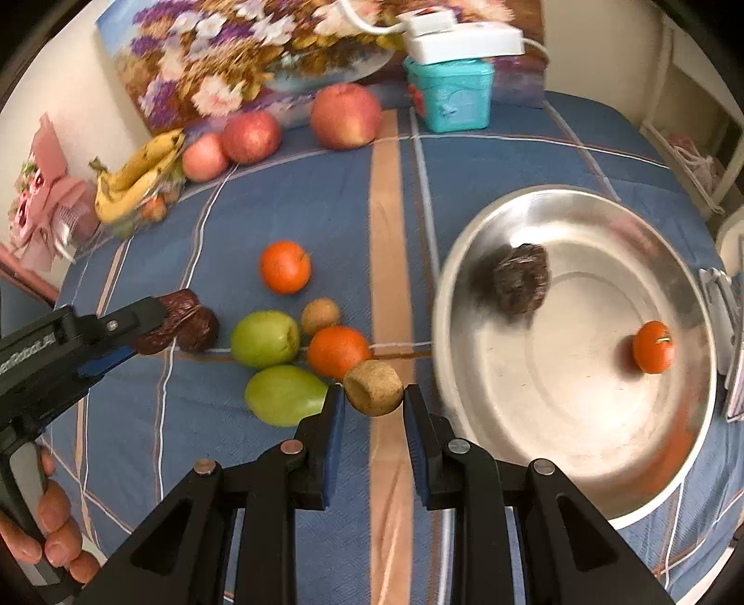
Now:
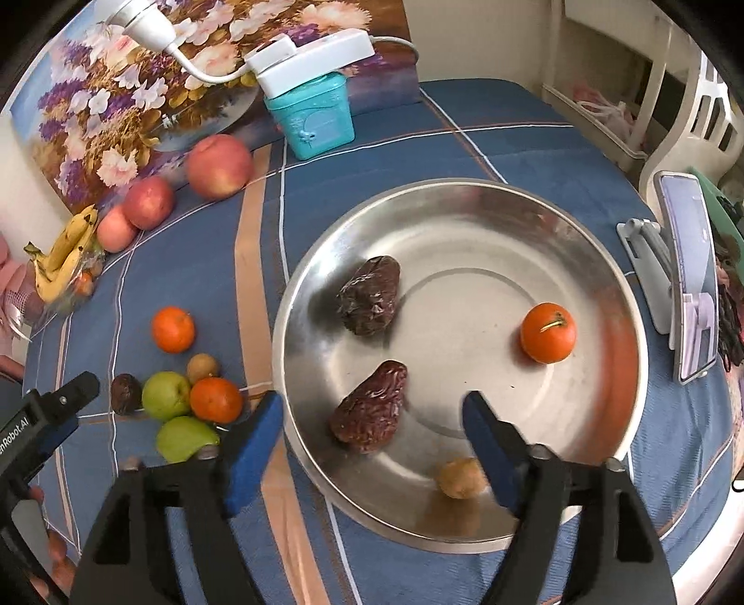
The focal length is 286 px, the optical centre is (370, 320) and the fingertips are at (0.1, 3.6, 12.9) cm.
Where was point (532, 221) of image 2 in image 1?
[650, 249]
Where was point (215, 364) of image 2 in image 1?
[339, 313]
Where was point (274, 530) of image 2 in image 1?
[372, 506]
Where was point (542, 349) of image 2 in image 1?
[651, 360]
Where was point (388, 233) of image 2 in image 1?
[538, 224]
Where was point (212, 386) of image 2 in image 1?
[343, 336]
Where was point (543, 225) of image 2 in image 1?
[657, 255]
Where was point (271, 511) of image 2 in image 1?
[376, 485]
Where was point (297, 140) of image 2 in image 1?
[436, 112]
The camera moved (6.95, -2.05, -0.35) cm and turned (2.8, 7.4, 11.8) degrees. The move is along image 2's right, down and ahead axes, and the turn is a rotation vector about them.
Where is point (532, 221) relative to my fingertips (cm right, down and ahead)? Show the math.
In image 1: (650, 249)
Lens distortion: too large to triangulate
Estimated depth ≈ 17.3 cm
Right of the camera ≈ 11.7 cm
Down from the camera ≈ -7.1 cm
Offset = (right, down, depth) - fingertips = (11.7, -7.1, 17.3) - (0.1, 3.6, 12.9) = (11.6, -10.7, 4.4) cm
Between the fingers? no
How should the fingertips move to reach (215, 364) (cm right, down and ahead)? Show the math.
In image 1: (339, 313)
Lens distortion: too large to triangulate
Estimated depth ≈ 18.3 cm
Right of the camera ≈ -11.2 cm
Down from the camera ≈ 3.2 cm
Offset = (right, down, depth) - fingertips = (-11.2, 3.2, 18.3) - (0.1, 3.6, 12.9) = (-11.3, -0.4, 5.4) cm
Between the fingers? no
